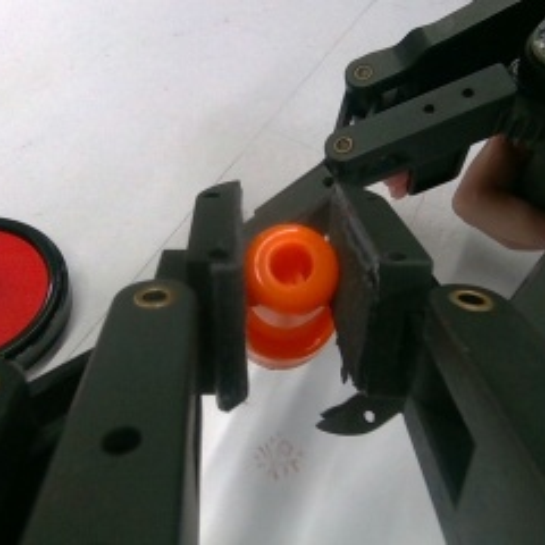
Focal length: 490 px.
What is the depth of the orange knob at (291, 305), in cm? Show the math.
Physical size ≈ 3.2 cm
Edges: (291, 225), (291, 366)
Size in pixels = 366 - 225 = 141 px
Distance from the camera = focal length * physical size / size in pixels = 490 * 3.2 / 141 = 11.1 cm
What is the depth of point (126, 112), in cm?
25.9
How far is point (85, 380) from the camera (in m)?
0.062
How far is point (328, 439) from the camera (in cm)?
17.5
